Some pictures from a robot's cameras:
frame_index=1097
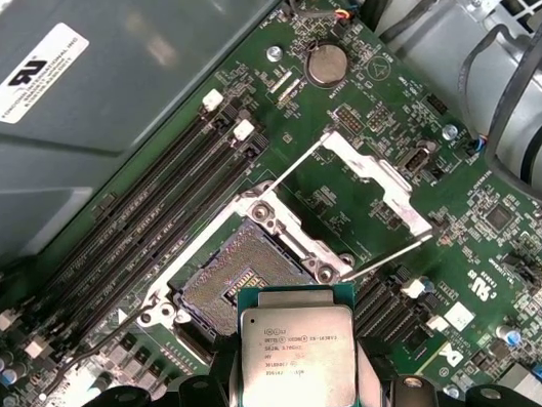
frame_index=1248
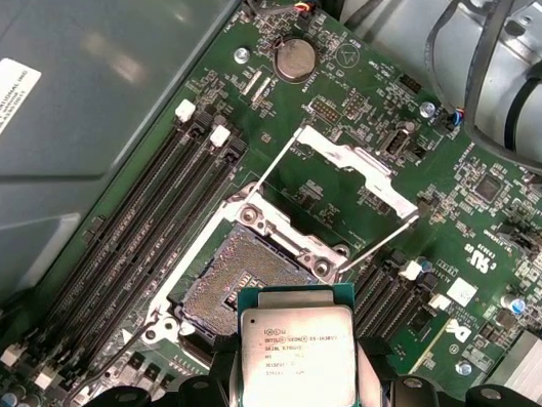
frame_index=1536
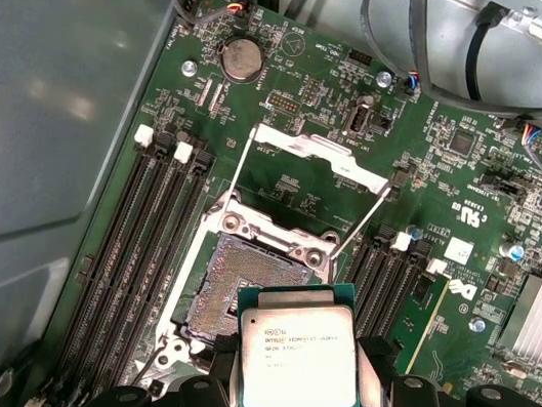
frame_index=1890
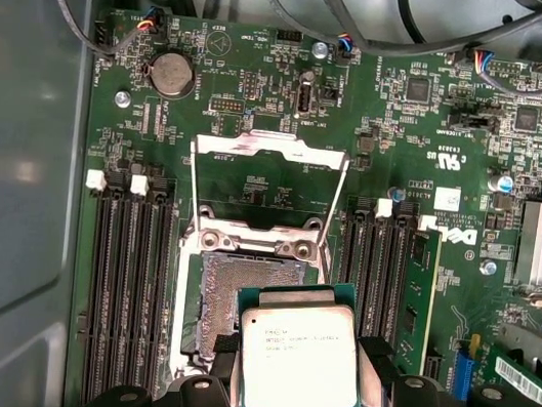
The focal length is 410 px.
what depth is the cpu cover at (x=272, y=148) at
Around 0.193 m.
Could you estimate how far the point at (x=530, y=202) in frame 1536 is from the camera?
The depth is 0.214 m.
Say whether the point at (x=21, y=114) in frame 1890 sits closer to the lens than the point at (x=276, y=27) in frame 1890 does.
Yes
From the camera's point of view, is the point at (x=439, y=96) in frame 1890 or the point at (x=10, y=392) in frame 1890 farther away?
It's the point at (x=439, y=96) in frame 1890.
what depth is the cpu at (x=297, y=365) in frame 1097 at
Roughly 0.146 m from the viewpoint.
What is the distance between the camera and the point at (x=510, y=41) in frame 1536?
That's 0.221 m.
